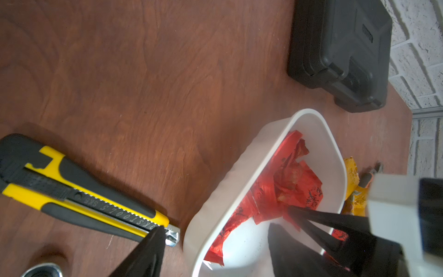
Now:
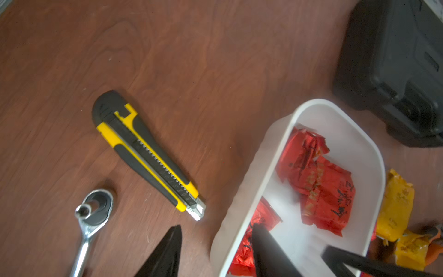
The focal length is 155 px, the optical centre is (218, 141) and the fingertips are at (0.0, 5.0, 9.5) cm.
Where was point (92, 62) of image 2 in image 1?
out of view
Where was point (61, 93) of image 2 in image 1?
out of view
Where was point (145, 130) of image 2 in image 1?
[81, 172]
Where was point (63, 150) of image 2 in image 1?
out of view
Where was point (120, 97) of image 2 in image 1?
[28, 140]
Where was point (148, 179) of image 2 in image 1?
[102, 229]
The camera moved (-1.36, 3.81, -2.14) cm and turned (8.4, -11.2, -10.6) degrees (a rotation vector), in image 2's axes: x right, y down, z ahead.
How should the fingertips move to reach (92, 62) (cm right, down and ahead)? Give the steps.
Same point in image 1: out of view, so can't triangulate
Depth by eye ≈ 17.3 cm
Right of the camera ≈ -14.1 cm
Down from the camera ≈ -8.2 cm
Offset = (right, down, depth) - fingertips = (-14.1, -8.2, 17.3) - (0.0, 5.0, 9.5) = (-14.1, -13.2, 7.8) cm
Between the fingers? no
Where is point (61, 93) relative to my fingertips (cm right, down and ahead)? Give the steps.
Same point in image 1: out of view, so can't triangulate
Depth by eye ≈ 16.3 cm
Right of the camera ≈ -16.6 cm
Down from the camera ≈ -4.8 cm
Offset = (right, down, depth) - fingertips = (-16.6, -4.8, 16.3) - (0.0, 5.0, 9.5) = (-16.6, -9.8, 6.8) cm
Between the fingers? no
